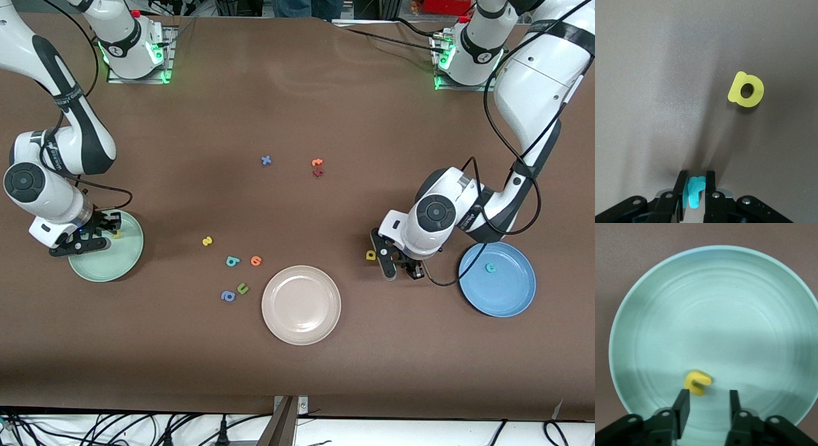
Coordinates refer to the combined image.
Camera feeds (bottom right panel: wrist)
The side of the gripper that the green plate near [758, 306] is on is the right.
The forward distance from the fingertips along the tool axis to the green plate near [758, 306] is 0.8 in.
